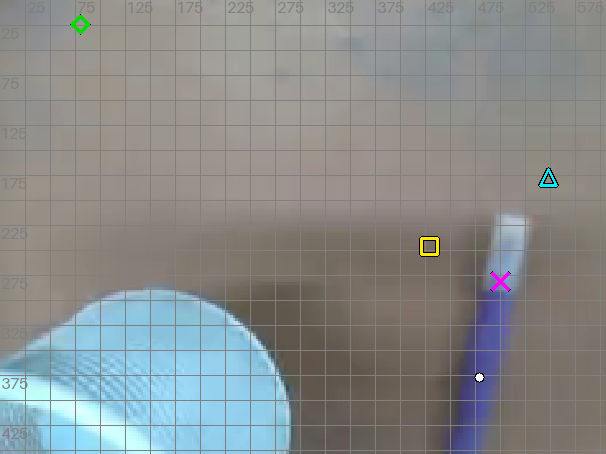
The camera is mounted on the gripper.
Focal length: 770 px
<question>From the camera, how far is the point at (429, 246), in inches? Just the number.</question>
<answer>14.2</answer>
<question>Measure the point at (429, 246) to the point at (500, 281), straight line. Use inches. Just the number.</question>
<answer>1.4</answer>
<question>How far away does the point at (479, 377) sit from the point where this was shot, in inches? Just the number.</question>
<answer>14.2</answer>
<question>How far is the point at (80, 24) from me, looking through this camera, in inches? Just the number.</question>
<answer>13.9</answer>
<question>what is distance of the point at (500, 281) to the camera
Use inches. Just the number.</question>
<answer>14.1</answer>
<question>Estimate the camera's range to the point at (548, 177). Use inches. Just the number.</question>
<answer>14.0</answer>
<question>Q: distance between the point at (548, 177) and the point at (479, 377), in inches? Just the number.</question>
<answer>3.9</answer>
